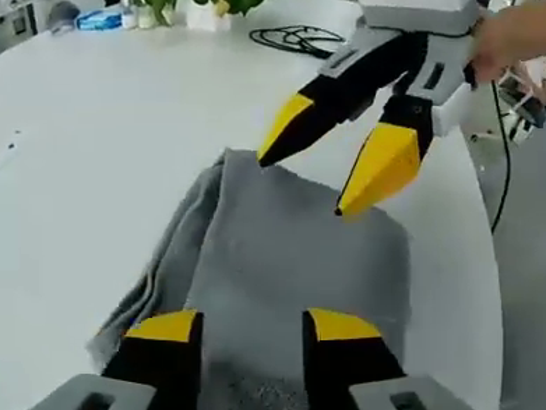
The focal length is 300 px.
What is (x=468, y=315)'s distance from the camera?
207mm

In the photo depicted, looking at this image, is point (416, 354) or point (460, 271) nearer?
point (416, 354)

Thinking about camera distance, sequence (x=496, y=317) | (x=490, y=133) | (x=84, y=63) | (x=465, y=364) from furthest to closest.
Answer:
(x=490, y=133) → (x=84, y=63) → (x=496, y=317) → (x=465, y=364)

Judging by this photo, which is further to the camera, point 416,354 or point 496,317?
point 496,317

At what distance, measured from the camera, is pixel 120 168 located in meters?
0.272

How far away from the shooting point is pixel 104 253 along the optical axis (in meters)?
0.207

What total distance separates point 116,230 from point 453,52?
27.6 cm

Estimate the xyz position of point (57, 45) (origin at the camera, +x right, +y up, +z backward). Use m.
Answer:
(-0.555, 0.396, -0.527)

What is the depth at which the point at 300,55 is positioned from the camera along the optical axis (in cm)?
55.0

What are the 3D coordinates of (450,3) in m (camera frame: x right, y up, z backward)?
(0.103, 0.112, -0.117)

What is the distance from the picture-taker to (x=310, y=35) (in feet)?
2.175

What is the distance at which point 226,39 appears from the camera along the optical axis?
0.571 m

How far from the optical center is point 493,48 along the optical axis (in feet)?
0.477

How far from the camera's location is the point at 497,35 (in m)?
0.138

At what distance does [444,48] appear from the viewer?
0.447 feet

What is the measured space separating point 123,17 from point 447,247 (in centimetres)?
83.2

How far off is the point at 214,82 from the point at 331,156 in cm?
22.3

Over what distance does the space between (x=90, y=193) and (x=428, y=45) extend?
0.306 meters

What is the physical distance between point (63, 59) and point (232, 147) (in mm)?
496

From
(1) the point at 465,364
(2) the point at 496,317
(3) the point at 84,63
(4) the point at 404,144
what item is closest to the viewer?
(4) the point at 404,144

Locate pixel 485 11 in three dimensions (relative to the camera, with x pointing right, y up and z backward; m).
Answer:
(0.152, 0.130, -0.134)

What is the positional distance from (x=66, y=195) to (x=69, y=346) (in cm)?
15.0

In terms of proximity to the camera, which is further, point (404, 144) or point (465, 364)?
point (465, 364)
